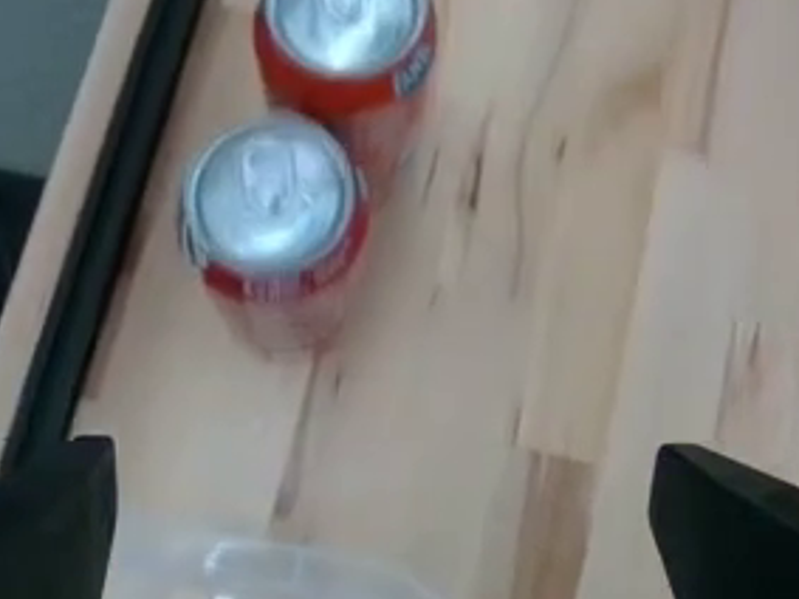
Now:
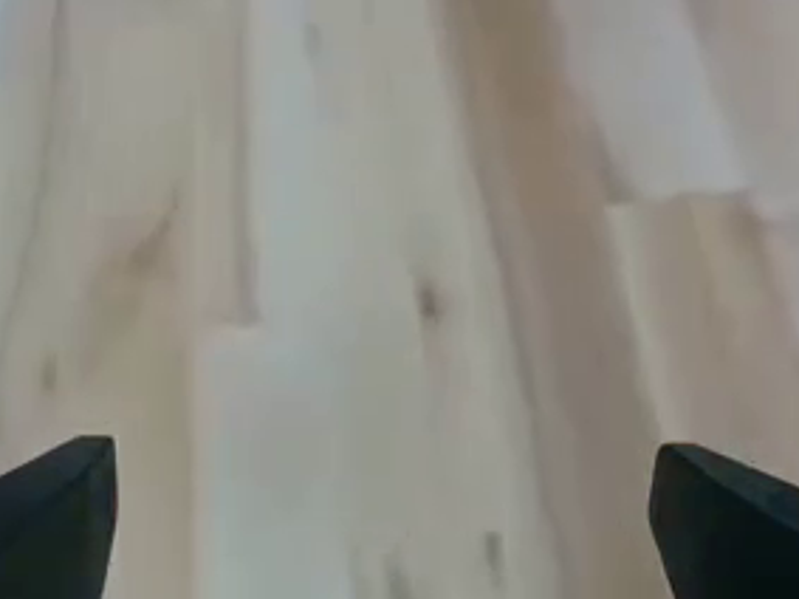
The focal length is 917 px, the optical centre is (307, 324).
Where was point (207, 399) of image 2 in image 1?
[664, 198]
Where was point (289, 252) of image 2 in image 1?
[740, 118]
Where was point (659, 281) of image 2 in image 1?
out of view
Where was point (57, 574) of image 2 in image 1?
on the gripper
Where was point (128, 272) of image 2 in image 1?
[627, 92]
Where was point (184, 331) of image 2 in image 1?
[658, 148]
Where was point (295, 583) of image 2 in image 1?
[694, 327]
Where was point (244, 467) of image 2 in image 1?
[678, 249]
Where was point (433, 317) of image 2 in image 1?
out of view
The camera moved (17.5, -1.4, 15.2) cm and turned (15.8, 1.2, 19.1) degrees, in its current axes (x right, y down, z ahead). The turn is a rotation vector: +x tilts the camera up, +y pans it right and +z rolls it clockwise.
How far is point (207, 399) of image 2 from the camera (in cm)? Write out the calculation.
In image 1: (664, 198)
Lens distortion: small
Without the rotation = (664, 198) rotated by (-15.8, -1.2, -19.1) degrees = (619, 343)
Parallax in x = 619 - 207 = 412 px
Pixels from centre = 619 - 307 = 312 px
Depth = (focal length * move right - pixels from centre * move ahead) / parallax = (917 * 17.5 - 312 * 15.2) / 412 = (16047.5 - 4742.4) / 412 = 11305.1 / 412 = 27.4 cm
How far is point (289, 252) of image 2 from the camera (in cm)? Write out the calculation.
In image 1: (740, 118)
Lens distortion: small
Without the rotation = (740, 118) rotated by (-15.8, -1.2, -19.1) degrees = (654, 250)
Parallax in x = 654 - 289 = 365 px
Pixels from centre = 654 - 307 = 347 px
Depth = (focal length * move right - pixels from centre * move ahead) / parallax = (917 * 17.5 - 347 * 15.2) / 365 = (16047.5 - 5274.4) / 365 = 10773.1 / 365 = 29.5 cm
